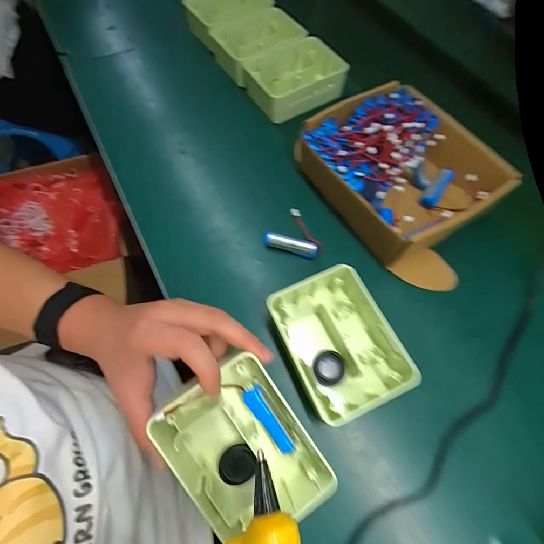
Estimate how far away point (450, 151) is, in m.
0.367
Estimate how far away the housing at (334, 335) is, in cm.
34.7
